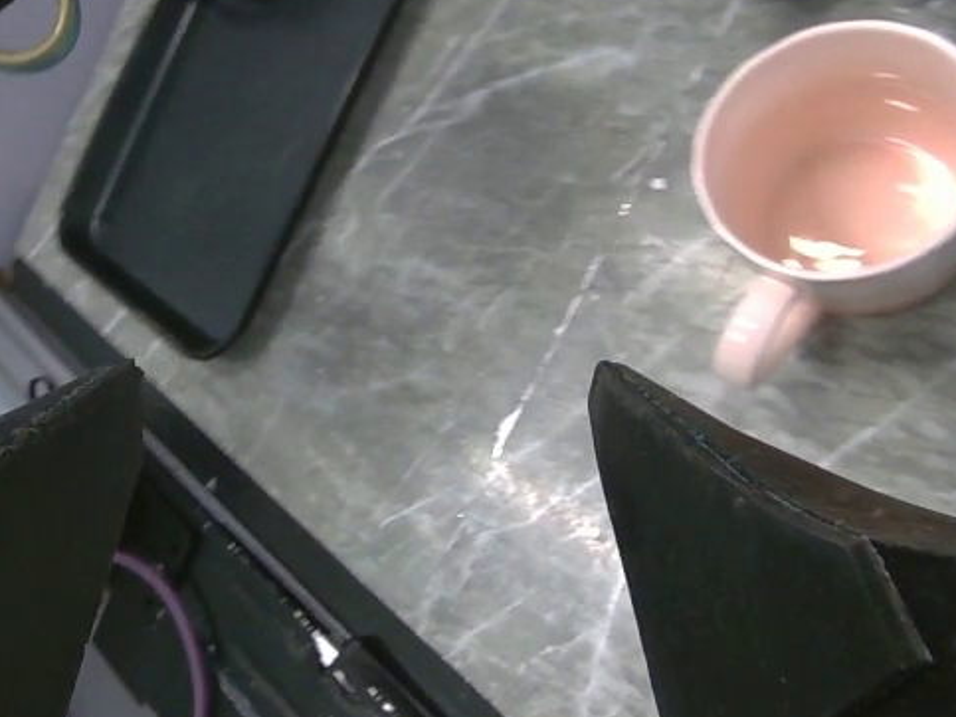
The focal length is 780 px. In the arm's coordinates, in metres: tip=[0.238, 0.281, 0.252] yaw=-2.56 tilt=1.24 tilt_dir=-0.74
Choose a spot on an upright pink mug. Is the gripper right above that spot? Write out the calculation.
Upright pink mug: pixel (846, 165)
Where the gripper would land: (709, 455)
Offset right in the picture ~ 0.069 m
Offset up in the picture ~ 0.116 m
Picture right, in the arm's axes = (cos(yaw), sin(yaw)) = (cos(-2.56), sin(-2.56)) = (-0.836, -0.549)
Picture up, in the arm's axes = (-sin(yaw), cos(yaw)) = (0.549, -0.836)
Move = offset right * picture right + offset up * picture up = 0.069 * (-0.836, -0.549) + 0.116 * (0.549, -0.836) = (0.006, -0.135) m
Target = tip + move = (0.238, 0.281) + (0.006, -0.135) = (0.244, 0.146) m
Length of the move = sqrt(0.006**2 + (-0.135)**2) = 0.135 m
Lined up (within 0.02 m)? 0.135 >= 0.02, so no
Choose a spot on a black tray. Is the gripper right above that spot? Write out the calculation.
Black tray: pixel (252, 90)
Where the gripper would land: (709, 455)
Offset right in the picture ~ -0.282 m
Offset up in the picture ~ 0.264 m
Picture right, in the arm's axes = (cos(yaw), sin(yaw)) = (cos(-2.56), sin(-2.56)) = (-0.836, -0.549)
Picture up, in the arm's axes = (-sin(yaw), cos(yaw)) = (0.549, -0.836)
Move = offset right * picture right + offset up * picture up = -0.282 * (-0.836, -0.549) + 0.264 * (0.549, -0.836) = (0.381, -0.066) m
Target = tip + move = (0.238, 0.281) + (0.381, -0.066) = (0.619, 0.215) m
Length of the move = sqrt(0.381**2 + (-0.066)**2) = 0.387 m
Lined up (within 0.02 m)? 0.387 >= 0.02, so no
